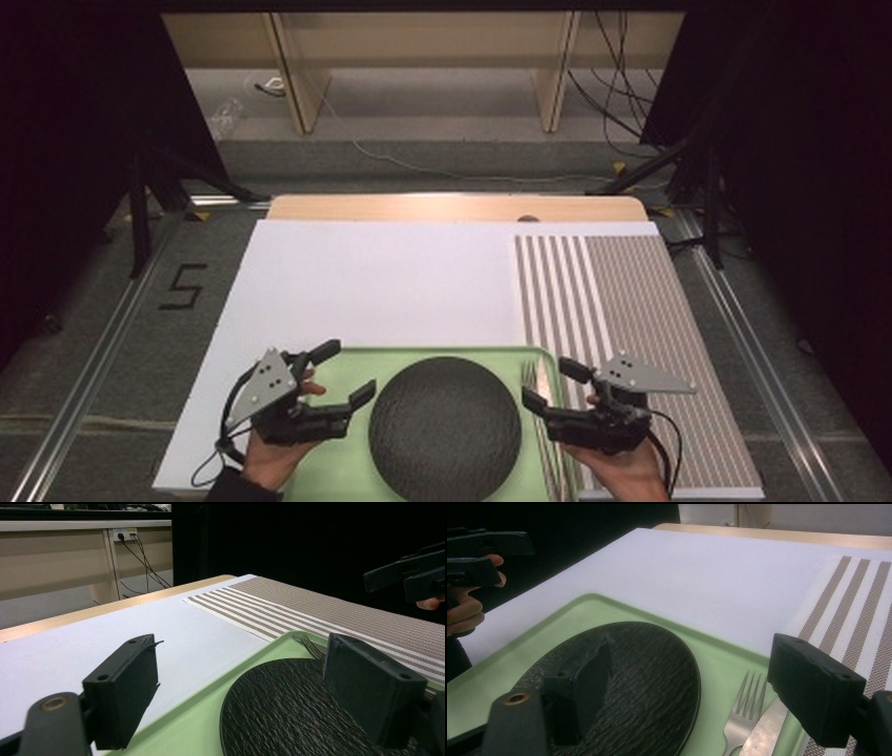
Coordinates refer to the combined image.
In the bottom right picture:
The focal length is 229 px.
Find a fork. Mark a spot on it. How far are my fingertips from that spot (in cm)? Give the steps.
Where the fingertips would meet: at (687, 643), depth ≈ 11.2 cm
Fork: at (746, 714), depth ≈ 20.0 cm
Forward = object depth - fingertip depth = 20.0 - 11.2 = 8.8 cm
Right of the fingertips ≈ 5.9 cm
Down from the fingertips ≈ 6.8 cm
Straight-line distance = √(forward² + right² + down²) = √(8.8² + 5.9² + 6.8²) = 12.6 cm
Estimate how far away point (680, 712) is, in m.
0.196
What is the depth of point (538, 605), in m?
0.425
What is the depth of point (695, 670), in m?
0.219
